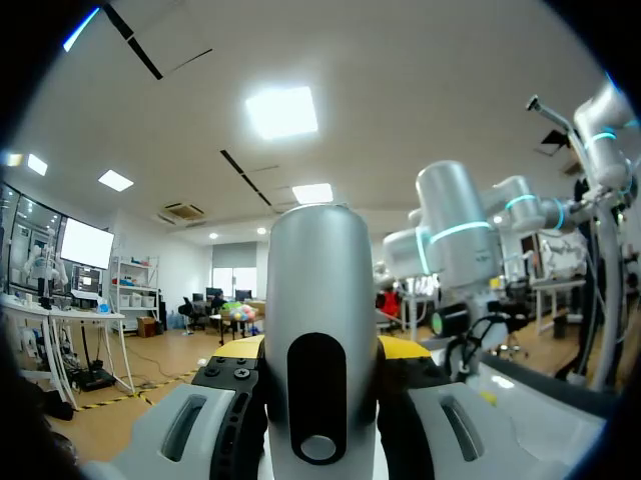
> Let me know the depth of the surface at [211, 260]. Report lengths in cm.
568.3
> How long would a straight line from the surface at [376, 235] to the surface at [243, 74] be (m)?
4.576
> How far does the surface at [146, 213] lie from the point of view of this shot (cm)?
329.7
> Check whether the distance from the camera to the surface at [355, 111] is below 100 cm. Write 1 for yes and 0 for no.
0
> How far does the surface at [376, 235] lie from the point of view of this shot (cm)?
520.8
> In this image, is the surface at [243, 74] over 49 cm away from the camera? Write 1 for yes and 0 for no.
1
